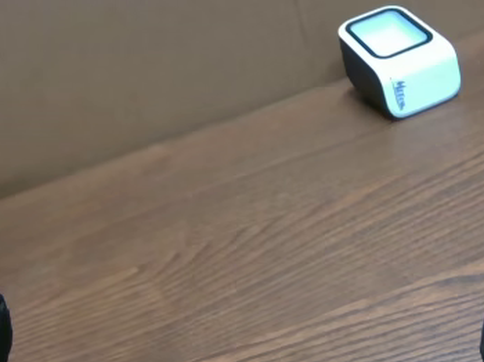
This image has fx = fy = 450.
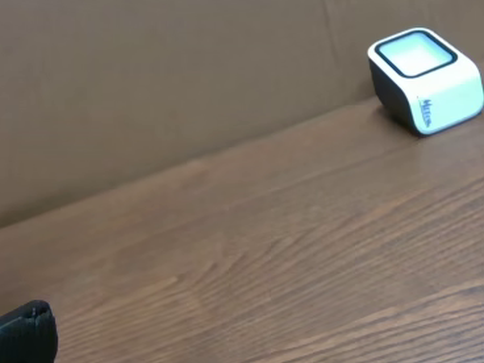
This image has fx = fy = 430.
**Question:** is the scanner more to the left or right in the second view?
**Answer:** right

